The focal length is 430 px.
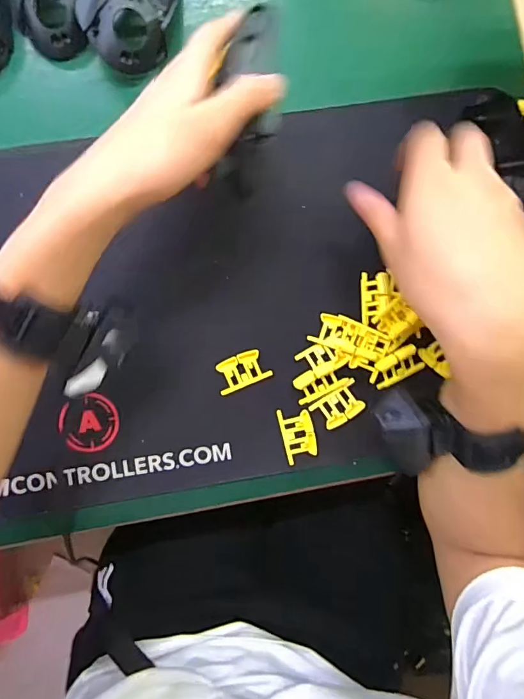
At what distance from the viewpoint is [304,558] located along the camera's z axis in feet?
1.800

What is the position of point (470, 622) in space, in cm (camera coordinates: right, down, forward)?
(14.7, 19.2, 30.5)

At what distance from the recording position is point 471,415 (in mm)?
265

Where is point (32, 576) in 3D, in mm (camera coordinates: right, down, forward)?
(-565, 557, 1064)

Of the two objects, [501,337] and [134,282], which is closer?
[501,337]

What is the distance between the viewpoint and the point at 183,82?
255mm

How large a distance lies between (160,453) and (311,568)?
303 mm

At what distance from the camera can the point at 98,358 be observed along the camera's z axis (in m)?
0.286

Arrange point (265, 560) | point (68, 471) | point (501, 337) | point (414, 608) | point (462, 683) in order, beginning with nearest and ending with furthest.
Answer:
1. point (501, 337)
2. point (462, 683)
3. point (68, 471)
4. point (414, 608)
5. point (265, 560)

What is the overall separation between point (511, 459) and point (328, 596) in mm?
349

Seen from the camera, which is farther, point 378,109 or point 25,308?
point 378,109

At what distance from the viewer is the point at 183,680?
365 millimetres

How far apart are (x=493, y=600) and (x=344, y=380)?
186mm

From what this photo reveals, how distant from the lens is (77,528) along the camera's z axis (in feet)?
1.173

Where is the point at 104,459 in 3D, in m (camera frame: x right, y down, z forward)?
(-0.129, 0.091, 0.355)

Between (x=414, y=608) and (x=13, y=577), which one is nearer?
(x=414, y=608)

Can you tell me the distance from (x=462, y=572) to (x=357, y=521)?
8.07 inches

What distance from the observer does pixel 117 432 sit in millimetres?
356

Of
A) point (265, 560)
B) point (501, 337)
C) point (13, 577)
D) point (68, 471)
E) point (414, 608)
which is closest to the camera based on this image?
point (501, 337)

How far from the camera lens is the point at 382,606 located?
505mm

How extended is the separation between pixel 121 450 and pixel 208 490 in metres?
0.087

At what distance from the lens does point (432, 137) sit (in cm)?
27.6

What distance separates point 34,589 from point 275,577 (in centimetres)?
83.1
